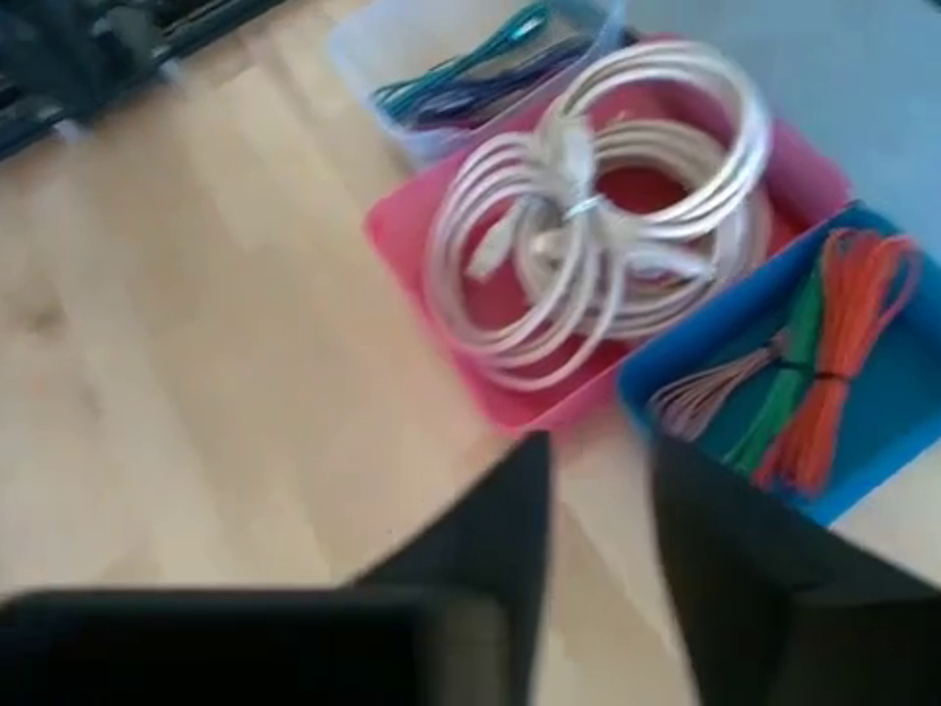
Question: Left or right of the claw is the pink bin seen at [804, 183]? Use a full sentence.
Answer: Measured against the claw, the pink bin seen at [804, 183] lies right.

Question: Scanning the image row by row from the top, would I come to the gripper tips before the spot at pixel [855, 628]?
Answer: Yes.

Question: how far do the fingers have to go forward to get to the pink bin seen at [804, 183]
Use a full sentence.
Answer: Projected onto the approach axis, the distance from the fingertips to the pink bin seen at [804, 183] comes to 0.324 m.

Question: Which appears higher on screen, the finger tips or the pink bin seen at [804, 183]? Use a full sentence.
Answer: The pink bin seen at [804, 183] is higher in the picture.

